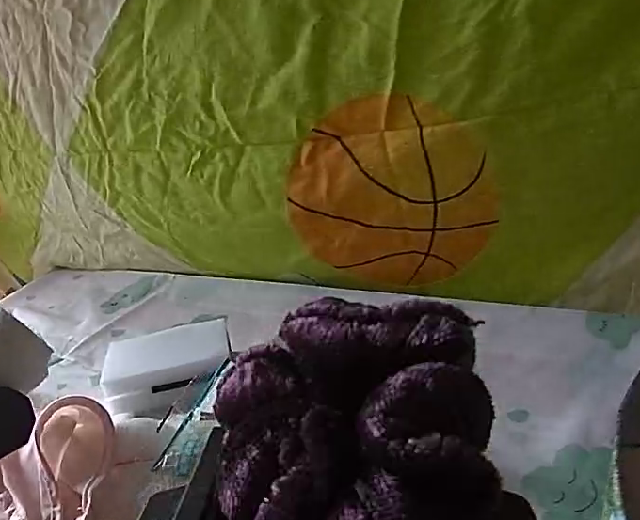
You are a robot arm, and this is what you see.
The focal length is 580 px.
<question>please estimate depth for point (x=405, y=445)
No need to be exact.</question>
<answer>3 inches</answer>
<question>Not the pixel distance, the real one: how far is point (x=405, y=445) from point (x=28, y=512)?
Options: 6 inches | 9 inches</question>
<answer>9 inches</answer>
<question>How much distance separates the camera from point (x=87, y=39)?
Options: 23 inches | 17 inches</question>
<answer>17 inches</answer>
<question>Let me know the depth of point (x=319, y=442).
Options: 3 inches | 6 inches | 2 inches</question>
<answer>3 inches</answer>
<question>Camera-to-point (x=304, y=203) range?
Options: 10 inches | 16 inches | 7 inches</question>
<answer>16 inches</answer>
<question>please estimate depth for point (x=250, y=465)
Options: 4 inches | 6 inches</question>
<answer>4 inches</answer>
